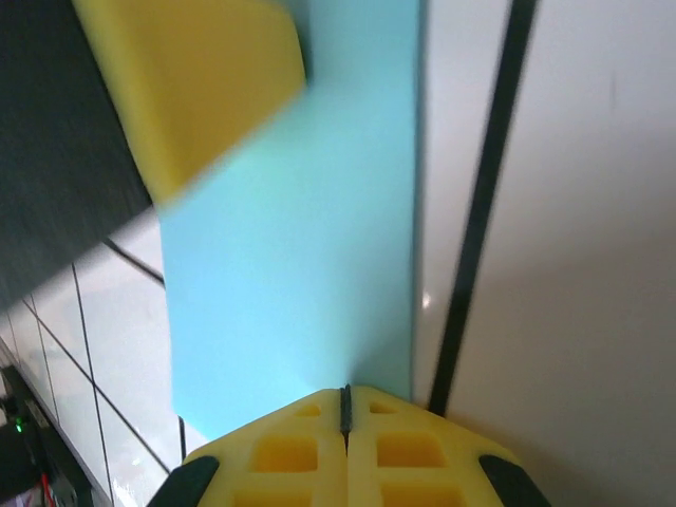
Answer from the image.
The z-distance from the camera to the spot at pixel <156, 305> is 15.5 centimeters.
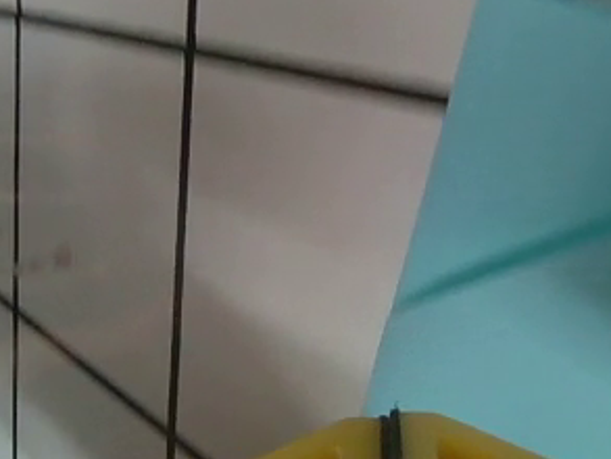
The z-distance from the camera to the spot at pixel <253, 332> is 19.0 centimeters.
